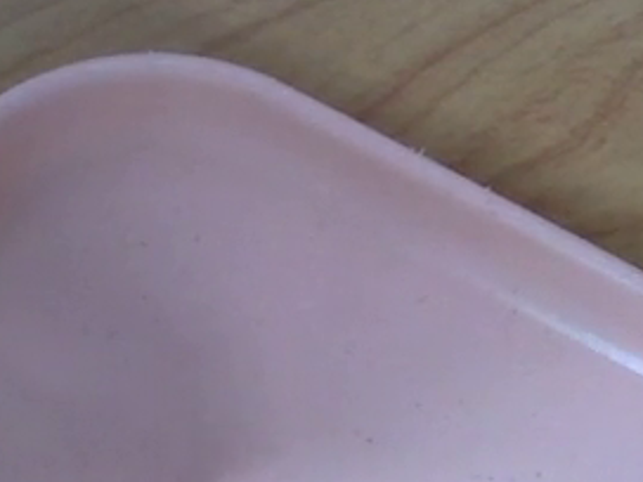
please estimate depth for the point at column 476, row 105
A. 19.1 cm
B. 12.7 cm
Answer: B
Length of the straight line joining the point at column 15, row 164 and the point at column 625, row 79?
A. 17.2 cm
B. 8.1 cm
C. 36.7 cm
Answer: B
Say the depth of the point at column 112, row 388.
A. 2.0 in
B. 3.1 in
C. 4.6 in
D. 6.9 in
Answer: C
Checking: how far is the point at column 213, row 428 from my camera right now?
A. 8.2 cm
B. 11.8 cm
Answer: B
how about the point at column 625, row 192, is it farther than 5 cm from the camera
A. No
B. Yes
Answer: B
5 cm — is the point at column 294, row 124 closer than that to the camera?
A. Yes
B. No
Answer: B
